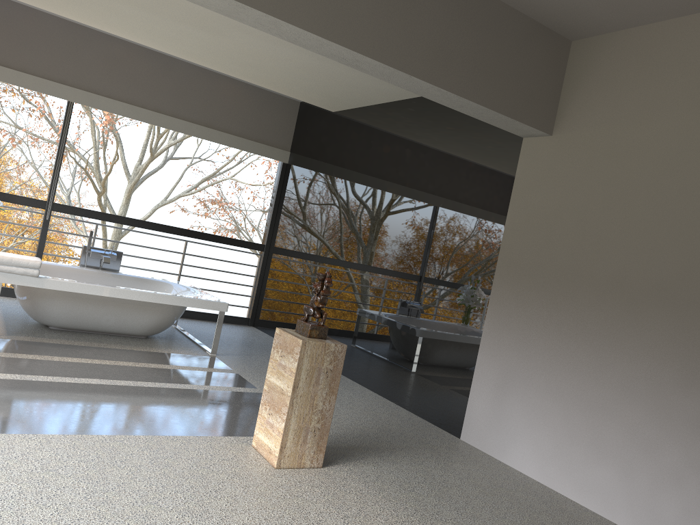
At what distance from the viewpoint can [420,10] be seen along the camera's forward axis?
3.60 meters

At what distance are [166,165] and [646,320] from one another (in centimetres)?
709

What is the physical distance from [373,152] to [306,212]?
137cm

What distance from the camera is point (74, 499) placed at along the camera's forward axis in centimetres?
244

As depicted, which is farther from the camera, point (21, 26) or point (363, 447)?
point (21, 26)

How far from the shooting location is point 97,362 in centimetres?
458

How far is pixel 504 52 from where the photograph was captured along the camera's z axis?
13.1ft

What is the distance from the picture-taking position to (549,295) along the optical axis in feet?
13.4

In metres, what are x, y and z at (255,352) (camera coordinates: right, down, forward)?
(-0.98, 0.99, 6.25)

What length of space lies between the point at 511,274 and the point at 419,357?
1.16m

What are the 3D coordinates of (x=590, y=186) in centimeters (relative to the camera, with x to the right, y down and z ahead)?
(158, -46, 398)

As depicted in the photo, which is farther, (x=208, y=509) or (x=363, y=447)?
(x=363, y=447)

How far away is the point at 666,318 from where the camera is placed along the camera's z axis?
341 cm

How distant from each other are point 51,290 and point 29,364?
1094 mm

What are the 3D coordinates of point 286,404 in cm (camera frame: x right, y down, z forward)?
(-34, 79, 323)

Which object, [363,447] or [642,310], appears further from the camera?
[363,447]

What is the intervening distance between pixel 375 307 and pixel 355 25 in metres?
2.96

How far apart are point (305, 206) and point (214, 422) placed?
3.91m

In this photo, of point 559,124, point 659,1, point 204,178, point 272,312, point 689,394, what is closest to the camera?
point 689,394

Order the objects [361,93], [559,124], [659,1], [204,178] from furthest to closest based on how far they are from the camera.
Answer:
[204,178] → [361,93] → [559,124] → [659,1]

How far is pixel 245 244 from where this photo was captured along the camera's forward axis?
777 cm

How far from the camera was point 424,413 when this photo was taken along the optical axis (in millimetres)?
4930

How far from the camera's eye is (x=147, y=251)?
865 cm
